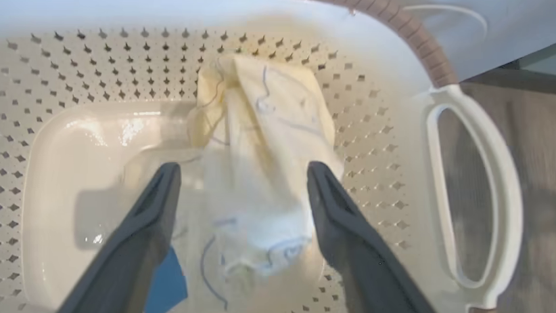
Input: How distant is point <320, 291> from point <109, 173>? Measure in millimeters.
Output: 185mm
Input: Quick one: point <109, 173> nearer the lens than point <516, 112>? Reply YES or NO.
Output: YES
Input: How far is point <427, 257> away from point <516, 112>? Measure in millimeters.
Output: 390mm
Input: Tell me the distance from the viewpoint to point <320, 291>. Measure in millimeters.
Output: 229mm
